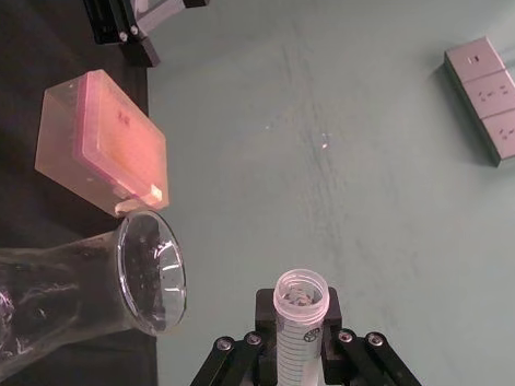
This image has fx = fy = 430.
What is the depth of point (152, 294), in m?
0.150
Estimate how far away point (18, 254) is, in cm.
16.3
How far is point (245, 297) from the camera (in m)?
0.785
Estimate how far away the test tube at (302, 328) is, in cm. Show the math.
Actual size ≈ 1.5 cm
Edge pixels: (277, 328), (322, 328)
Size in the image = 322 - 277 = 45 px
Distance = focal length · actual size / size in the image = 430 · 1.5 / 45 = 14.3 cm
